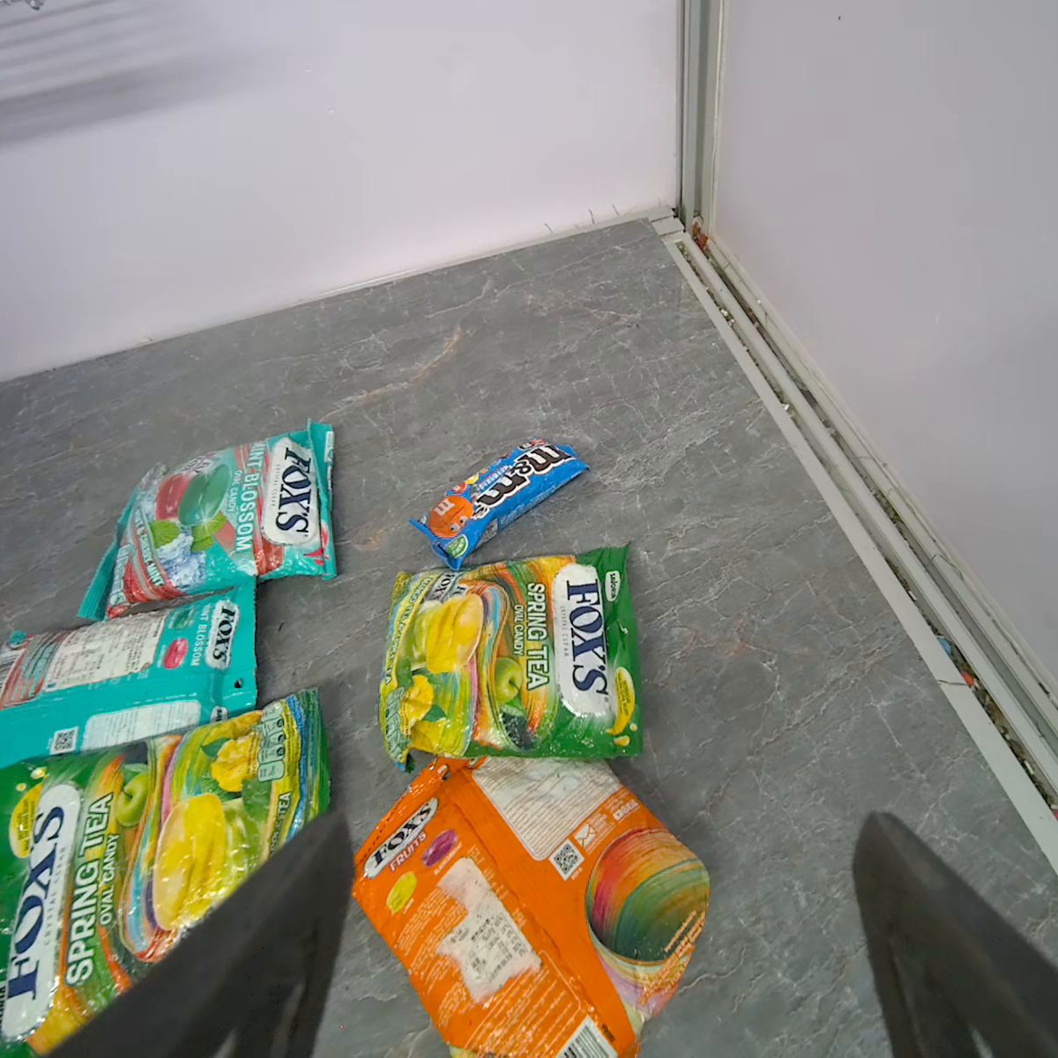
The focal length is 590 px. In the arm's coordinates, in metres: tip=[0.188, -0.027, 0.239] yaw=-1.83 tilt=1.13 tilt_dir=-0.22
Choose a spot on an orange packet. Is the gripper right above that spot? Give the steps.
Orange packet: pixel (530, 890)
Going straight down, the gripper lands at: (641, 942)
Offset right in the image ≈ -0.047 m
Offset up in the image ≈ 0.018 m
Image right, in the arm's axes = (cos(yaw), sin(yaw)) = (cos(-1.83), sin(-1.83)) = (-0.256, -0.967)
Image up, in the arm's axes = (-sin(yaw), cos(yaw)) = (0.967, -0.256)
Move = offset right × image right + offset up × image up = -0.047 × (-0.256, -0.967) + 0.018 × (0.967, -0.256) = (0.029, 0.041) m
Target = tip + move = (0.188, -0.027) + (0.029, 0.041) = (0.217, 0.014) m
Distance to move = √(0.029² + 0.041²) = 0.050 m
Lined up (within 0.02 m)? 0.050 ≥ 0.02, so no
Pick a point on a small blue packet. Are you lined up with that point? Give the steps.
Small blue packet: pixel (506, 490)
Going straight down, the gripper lands at: (641, 942)
Offset right in the image ≈ -0.076 m
Offset up in the image ≈ 0.233 m
Image right, in the arm's axes = (cos(yaw), sin(yaw)) = (cos(-1.83), sin(-1.83)) = (-0.256, -0.967)
Image up, in the arm's axes = (-sin(yaw), cos(yaw)) = (0.967, -0.256)
Move = offset right × image right + offset up × image up = -0.076 × (-0.256, -0.967) + 0.233 × (0.967, -0.256) = (0.245, 0.014) m
Target = tip + move = (0.188, -0.027) + (0.245, 0.014) = (0.433, -0.013) m
Distance to move = √(0.245² + 0.014²) = 0.245 m
Lined up (within 0.02 m)? 0.245 ≥ 0.02, so no
